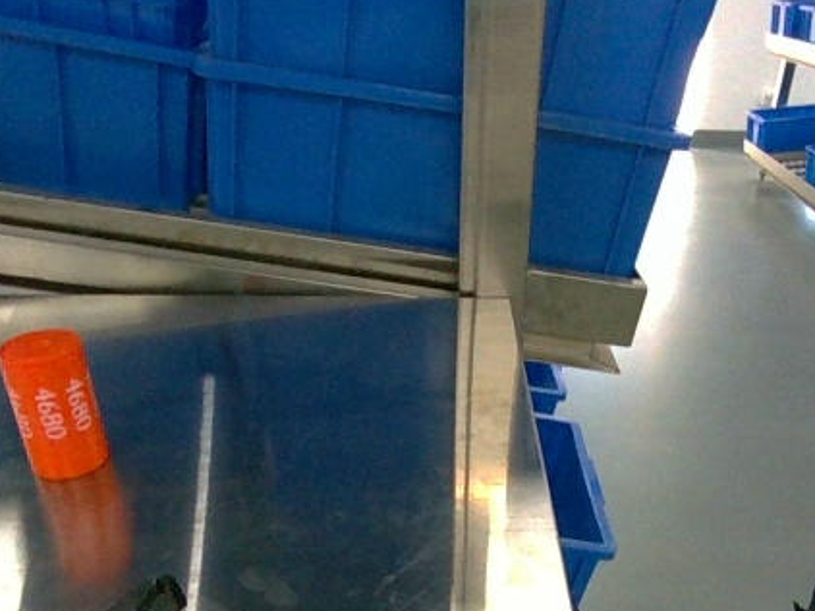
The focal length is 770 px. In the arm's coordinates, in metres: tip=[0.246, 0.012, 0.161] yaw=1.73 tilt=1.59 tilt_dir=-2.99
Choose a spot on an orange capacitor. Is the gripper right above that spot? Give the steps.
Orange capacitor: at (45, 370)
Spot straight below the gripper: below the picture
Gap right in the picture ≈ -0.226 m
Gap up in the picture ≈ 0.326 m
Picture right, in the arm's axes = (cos(yaw), sin(yaw)) = (cos(1.73), sin(1.73)) = (-0.159, 0.987)
Picture up, in the arm's axes = (-sin(yaw), cos(yaw)) = (-0.987, -0.159)
Move = gap right × picture right + gap up × picture up = -0.226 × (-0.159, 0.987) + 0.326 × (-0.987, -0.159) = (-0.286, -0.275) m
New position = tip + move = (0.246, 0.012) + (-0.286, -0.275) = (-0.040, -0.263) m
Length of the move = √((-0.286)² + (-0.275)²) = 0.397 m
Lined up (within 0.02 m)? 0.397 ≥ 0.02, so no
